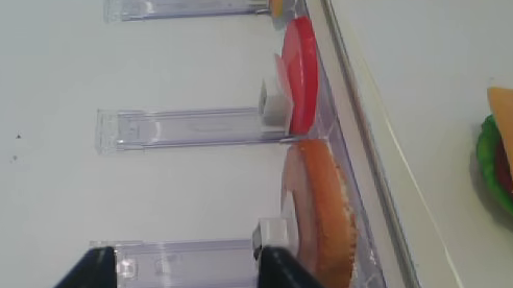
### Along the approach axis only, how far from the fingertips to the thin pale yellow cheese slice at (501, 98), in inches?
9.1 inches

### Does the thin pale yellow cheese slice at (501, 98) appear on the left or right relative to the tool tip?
right

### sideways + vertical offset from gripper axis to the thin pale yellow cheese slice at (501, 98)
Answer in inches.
right: 8.5 inches / down: 1.0 inches

